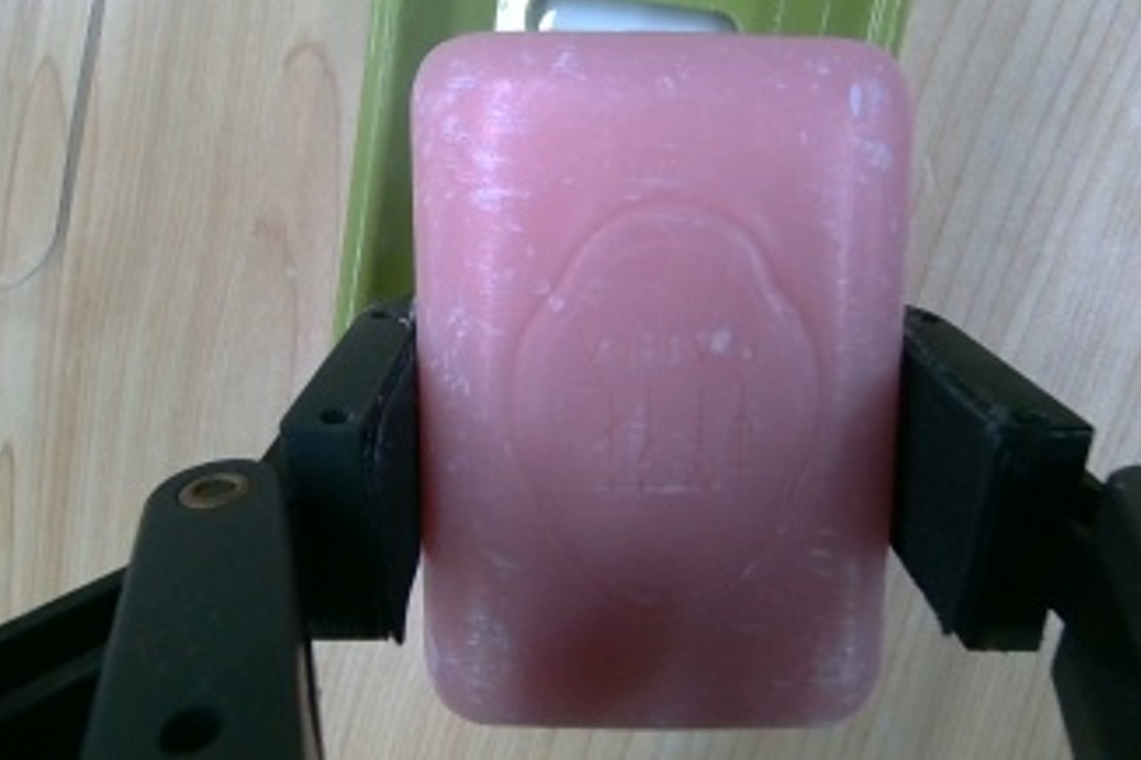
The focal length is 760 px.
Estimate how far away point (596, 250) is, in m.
0.074
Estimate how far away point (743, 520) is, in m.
0.077
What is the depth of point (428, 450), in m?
0.082
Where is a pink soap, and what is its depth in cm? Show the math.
Pixel: (663, 173)
Edges: (421, 381), (894, 381)
Size in the image = 894 - 421 = 473 px
True size ≈ 4.9 cm
Depth = focal length · true size / size in the image = 760 · 4.9 / 473 = 7.9 cm
